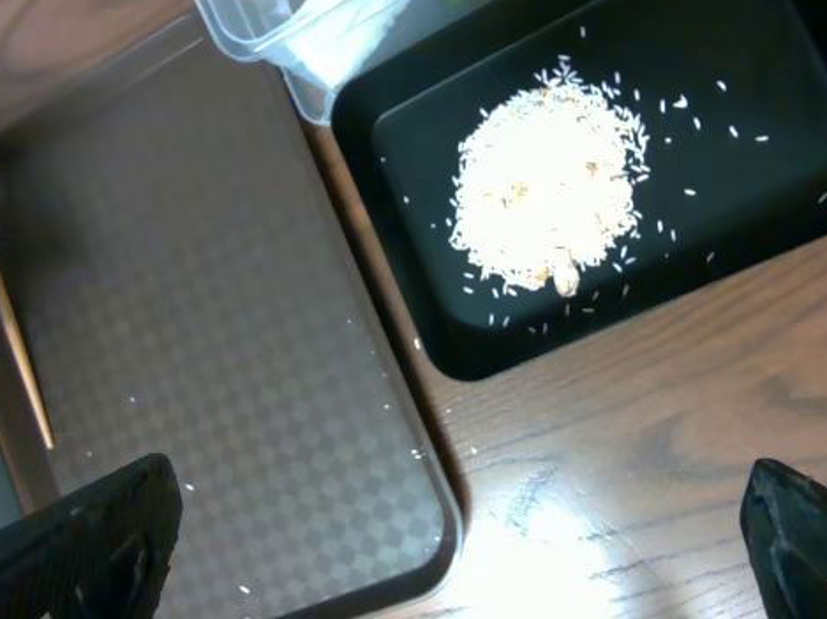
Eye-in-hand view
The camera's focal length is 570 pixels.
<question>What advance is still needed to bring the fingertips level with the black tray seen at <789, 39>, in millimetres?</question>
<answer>271 mm.</answer>
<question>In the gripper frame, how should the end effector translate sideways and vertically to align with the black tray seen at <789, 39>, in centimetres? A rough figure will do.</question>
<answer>The gripper should go 18 cm to the right and 7 cm up.</answer>
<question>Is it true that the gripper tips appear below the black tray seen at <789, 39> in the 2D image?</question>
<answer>Yes.</answer>
